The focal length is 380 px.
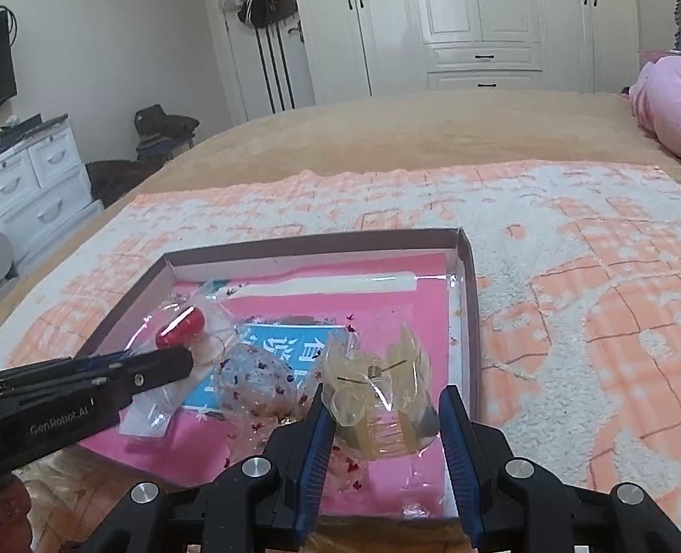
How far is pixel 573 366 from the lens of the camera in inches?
7.59

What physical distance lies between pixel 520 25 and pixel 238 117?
249.2 centimetres

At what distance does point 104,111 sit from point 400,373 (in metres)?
2.484

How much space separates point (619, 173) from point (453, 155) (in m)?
0.275

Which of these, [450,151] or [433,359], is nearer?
[433,359]

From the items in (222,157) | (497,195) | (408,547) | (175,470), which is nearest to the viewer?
(408,547)

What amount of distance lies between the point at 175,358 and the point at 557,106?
122.6cm

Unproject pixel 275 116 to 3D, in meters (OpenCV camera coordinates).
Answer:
(-0.297, -0.696, 1.531)

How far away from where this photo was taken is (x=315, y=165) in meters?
0.663

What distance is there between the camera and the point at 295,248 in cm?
33.6

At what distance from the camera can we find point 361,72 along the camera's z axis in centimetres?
233.6

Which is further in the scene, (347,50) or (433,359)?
(347,50)

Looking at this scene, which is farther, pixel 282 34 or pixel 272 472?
pixel 282 34

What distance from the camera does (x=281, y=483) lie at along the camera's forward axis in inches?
2.86

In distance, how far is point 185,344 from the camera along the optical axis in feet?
0.641

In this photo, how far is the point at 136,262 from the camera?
468mm

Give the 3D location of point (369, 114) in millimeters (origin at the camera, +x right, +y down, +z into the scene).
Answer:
(79, -507, 1100)

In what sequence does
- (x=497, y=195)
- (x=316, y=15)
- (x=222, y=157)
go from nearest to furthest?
(x=497, y=195) < (x=222, y=157) < (x=316, y=15)

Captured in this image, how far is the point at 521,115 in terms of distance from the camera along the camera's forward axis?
843 millimetres

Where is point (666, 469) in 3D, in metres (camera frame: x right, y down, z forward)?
(0.161, 0.095, 0.116)

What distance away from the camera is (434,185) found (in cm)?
46.3

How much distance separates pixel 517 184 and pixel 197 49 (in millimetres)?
3205

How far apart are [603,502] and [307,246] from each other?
299 millimetres
